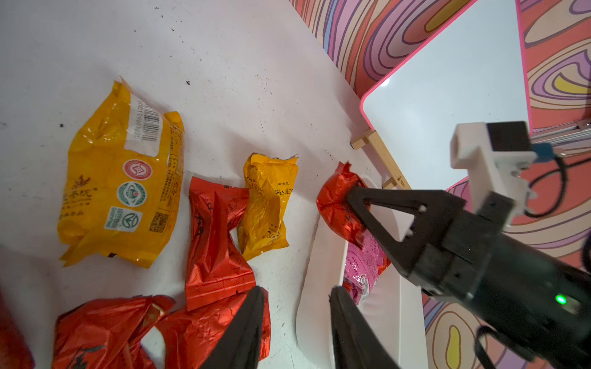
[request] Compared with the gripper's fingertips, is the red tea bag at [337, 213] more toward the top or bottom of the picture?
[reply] top
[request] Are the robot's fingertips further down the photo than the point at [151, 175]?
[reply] yes
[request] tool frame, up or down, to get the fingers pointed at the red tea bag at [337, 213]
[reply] down
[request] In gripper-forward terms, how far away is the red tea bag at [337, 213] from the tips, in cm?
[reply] 9.9
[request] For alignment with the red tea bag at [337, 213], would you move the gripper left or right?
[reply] right
